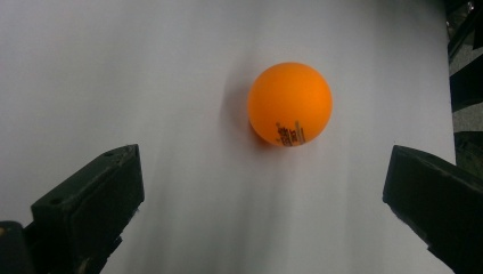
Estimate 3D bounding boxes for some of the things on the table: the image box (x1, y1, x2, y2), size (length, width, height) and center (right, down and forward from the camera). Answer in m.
- orange ping pong ball: [247, 63, 333, 146], [0.035, 0.032, 0.041], [0.019, -0.012, 0.120] m

